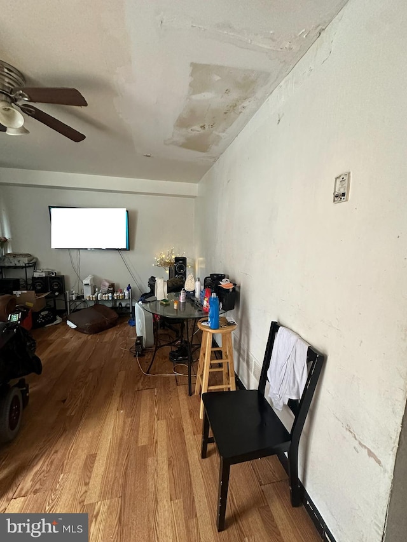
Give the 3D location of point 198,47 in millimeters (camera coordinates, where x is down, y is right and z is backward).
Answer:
(-1181, -29, -1125)

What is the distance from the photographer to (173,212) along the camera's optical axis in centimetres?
416

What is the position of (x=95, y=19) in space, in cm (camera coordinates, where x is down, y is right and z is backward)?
(-117, -50, -99)

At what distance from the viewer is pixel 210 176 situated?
3006 millimetres

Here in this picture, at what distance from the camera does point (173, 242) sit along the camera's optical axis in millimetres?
4234

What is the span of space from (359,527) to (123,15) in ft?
7.83

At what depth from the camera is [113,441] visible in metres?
1.47

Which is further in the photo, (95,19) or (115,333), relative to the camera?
(115,333)

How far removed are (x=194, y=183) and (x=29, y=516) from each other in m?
4.02

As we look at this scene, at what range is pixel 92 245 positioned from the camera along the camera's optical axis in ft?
12.4

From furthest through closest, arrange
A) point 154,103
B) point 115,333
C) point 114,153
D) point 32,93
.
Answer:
point 115,333 > point 114,153 > point 154,103 > point 32,93

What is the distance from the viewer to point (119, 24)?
39.9 inches

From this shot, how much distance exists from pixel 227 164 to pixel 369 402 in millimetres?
2289

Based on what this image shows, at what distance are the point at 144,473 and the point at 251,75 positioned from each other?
2.50 m

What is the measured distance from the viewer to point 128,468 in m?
1.30

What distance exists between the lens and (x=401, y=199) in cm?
68

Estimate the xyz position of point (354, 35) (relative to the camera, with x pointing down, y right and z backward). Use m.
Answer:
(-0.94, 0.60, -0.85)

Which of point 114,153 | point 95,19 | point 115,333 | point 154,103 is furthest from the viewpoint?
point 115,333

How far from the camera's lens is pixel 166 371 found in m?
2.30

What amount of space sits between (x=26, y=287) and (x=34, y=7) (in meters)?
3.73

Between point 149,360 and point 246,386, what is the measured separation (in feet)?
3.81

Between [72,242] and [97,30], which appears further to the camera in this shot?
[72,242]

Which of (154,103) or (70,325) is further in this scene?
(70,325)
